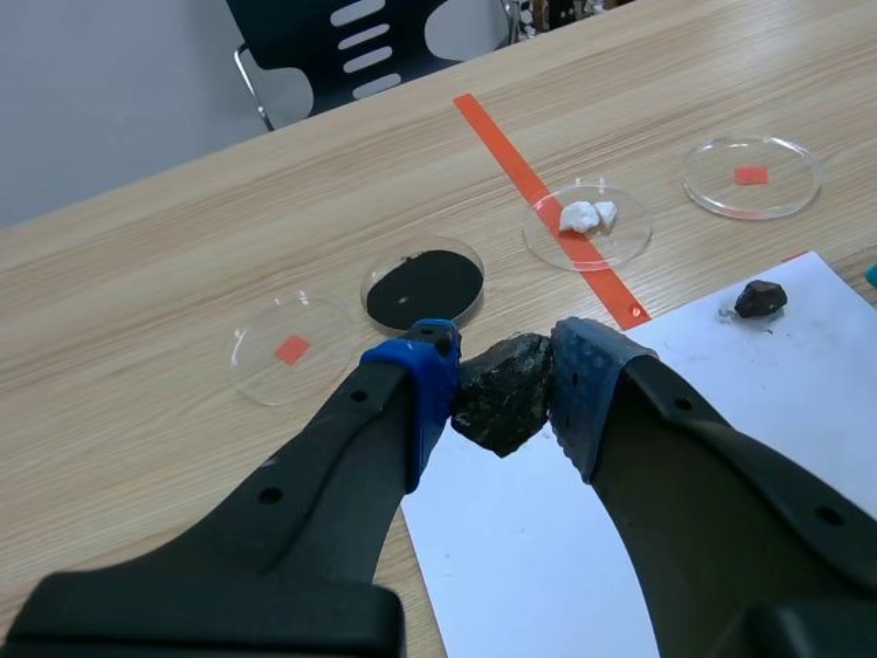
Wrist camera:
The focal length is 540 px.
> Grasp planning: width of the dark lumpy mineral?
2.4 centimetres, roughly.
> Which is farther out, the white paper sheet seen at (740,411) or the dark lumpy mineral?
The white paper sheet, it's more distant.
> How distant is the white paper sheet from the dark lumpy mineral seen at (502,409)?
Approximately 21.3 centimetres.
